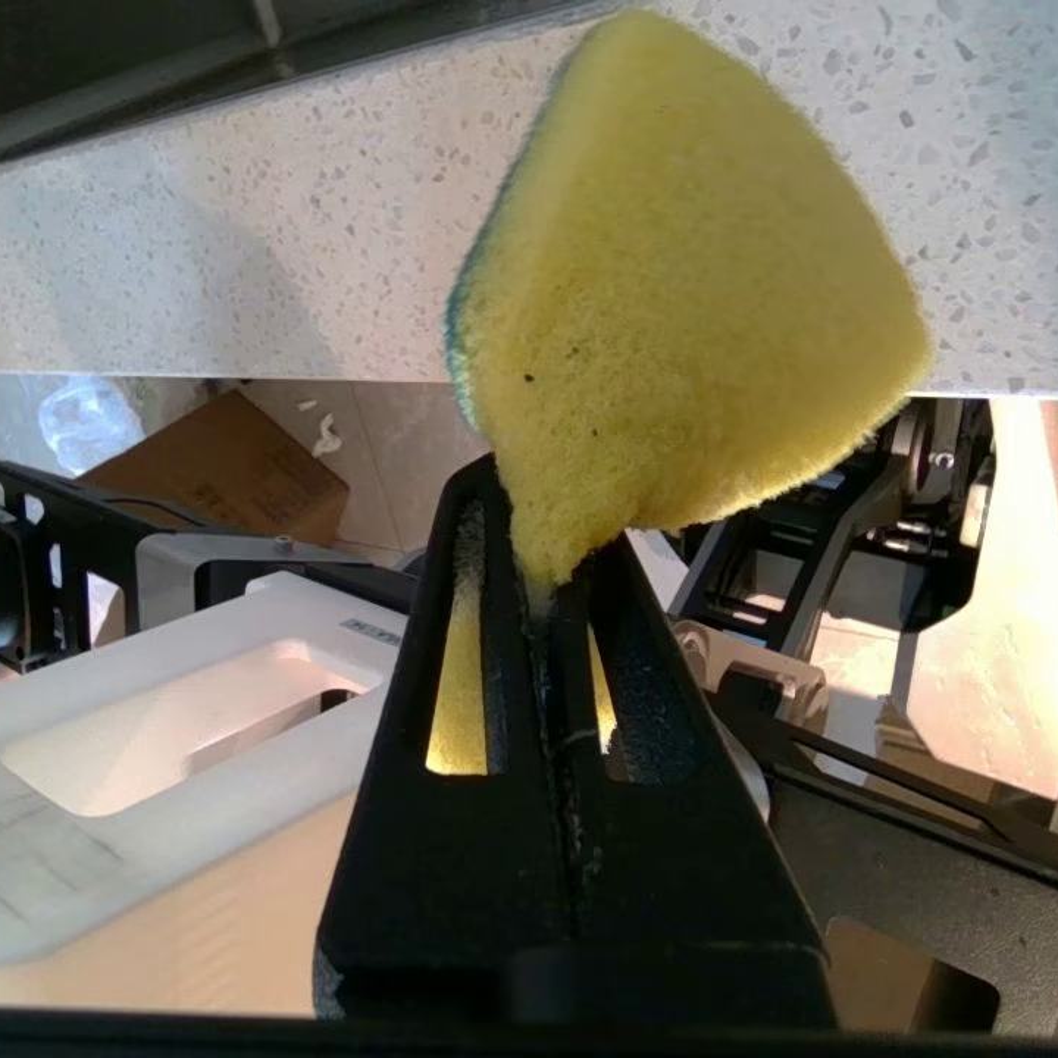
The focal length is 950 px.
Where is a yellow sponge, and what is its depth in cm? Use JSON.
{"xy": [686, 332], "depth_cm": 11.2}
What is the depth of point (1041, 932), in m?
0.287
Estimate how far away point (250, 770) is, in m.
0.314
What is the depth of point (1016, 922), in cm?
29.1
